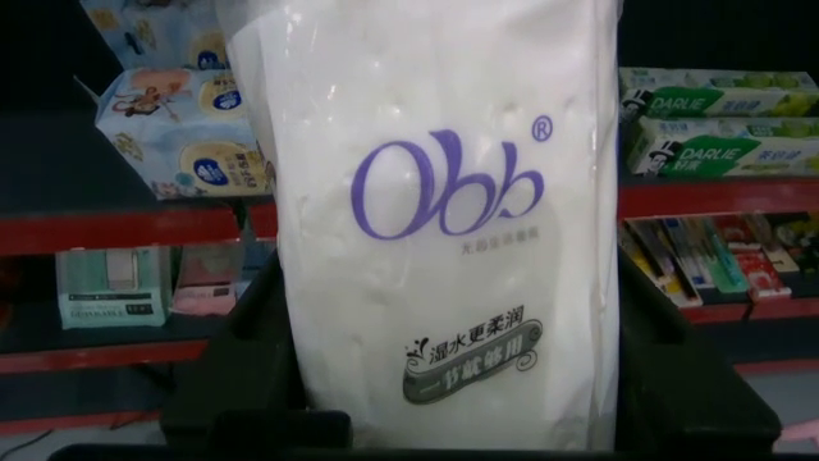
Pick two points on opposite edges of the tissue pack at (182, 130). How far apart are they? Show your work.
Real size ≈ 11.0 cm
Edge pixels: (180, 70), (185, 196)
Size in the image = √((185 - 180)² + (196 - 70)²) = 126 px
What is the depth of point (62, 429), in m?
1.061
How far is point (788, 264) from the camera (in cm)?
80.9
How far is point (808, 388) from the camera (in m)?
1.151
